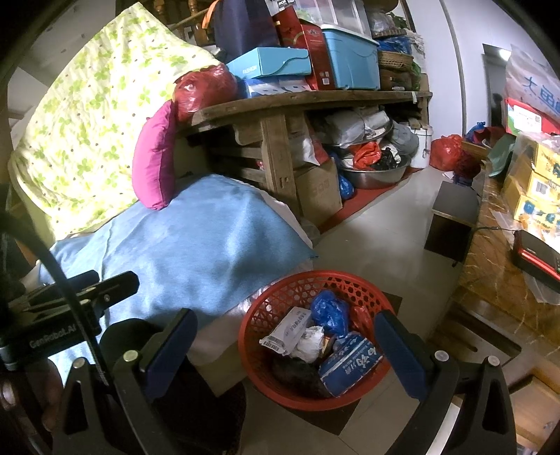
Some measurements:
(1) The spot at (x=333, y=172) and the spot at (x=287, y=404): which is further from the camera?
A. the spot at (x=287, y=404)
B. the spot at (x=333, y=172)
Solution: B.
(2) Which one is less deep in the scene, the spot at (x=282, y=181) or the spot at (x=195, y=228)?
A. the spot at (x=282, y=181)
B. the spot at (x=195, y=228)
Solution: B.
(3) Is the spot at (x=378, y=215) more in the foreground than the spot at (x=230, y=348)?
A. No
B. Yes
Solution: A.
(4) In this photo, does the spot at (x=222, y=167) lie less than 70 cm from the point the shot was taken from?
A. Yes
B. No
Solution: B.
